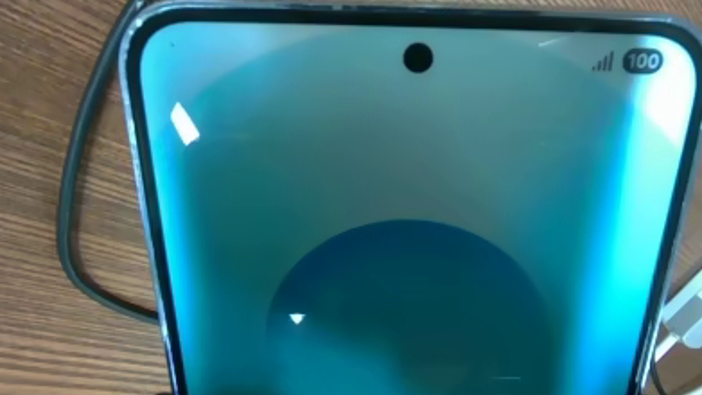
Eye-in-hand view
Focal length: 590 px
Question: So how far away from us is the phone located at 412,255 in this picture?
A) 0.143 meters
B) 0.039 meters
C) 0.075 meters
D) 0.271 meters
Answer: C

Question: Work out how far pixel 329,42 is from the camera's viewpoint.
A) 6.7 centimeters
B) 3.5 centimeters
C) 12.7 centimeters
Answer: A

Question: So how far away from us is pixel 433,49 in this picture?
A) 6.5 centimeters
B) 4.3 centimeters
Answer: A

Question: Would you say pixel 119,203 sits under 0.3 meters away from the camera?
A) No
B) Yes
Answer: B

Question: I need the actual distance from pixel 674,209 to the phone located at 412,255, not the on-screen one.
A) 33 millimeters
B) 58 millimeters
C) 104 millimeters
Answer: A

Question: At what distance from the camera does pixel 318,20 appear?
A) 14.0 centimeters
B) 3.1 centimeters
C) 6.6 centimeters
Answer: C

